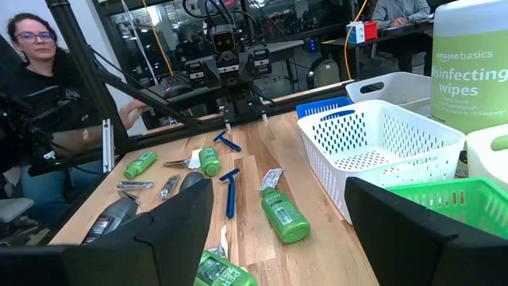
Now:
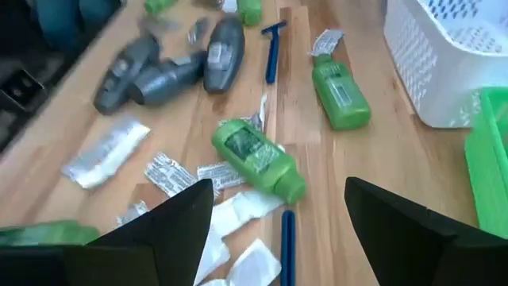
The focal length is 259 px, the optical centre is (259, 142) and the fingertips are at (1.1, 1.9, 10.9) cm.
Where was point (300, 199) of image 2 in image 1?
out of view
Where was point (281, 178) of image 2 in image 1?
out of view
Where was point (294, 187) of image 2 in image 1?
out of view
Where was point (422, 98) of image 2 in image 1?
[341, 208]
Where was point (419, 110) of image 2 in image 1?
[344, 215]
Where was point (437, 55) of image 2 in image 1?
[334, 175]
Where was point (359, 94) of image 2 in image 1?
[297, 213]
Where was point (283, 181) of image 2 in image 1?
out of view
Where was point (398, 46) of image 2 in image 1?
[318, 173]
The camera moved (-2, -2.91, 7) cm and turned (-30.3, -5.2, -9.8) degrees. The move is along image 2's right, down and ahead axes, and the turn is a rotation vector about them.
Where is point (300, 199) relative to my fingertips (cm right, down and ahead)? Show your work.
Same point in image 1: out of view, so can't triangulate
Depth by eye ≈ 21.1 cm
Right of the camera = (x − centre x) × depth / focal length = (300 − 259) × 21.1 / 259 = 3.3 cm
Down from the camera = (y − centre y) × depth / focal length = (199 − 142) × 21.1 / 259 = 4.6 cm
From the fingertips = (right, down, depth) − fingertips = (3.3, 4.6, 21.1) − (1.1, 1.9, 10.9) = (2.2, 2.7, 10.2) cm
If I closed now, would that point be between the fingertips? no
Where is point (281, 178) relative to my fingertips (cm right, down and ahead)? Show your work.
Same point in image 1: out of view, so can't triangulate
Depth by eye ≈ 21.2 cm
Right of the camera = (x − centre x) × depth / focal length = (281 − 259) × 21.2 / 259 = 1.8 cm
Down from the camera = (y − centre y) × depth / focal length = (178 − 142) × 21.2 / 259 = 2.9 cm
From the fingertips = (right, down, depth) − fingertips = (1.8, 2.9, 21.2) − (1.1, 1.9, 10.9) = (0.7, 1.0, 10.3) cm
If I closed now, would that point be between the fingertips? no
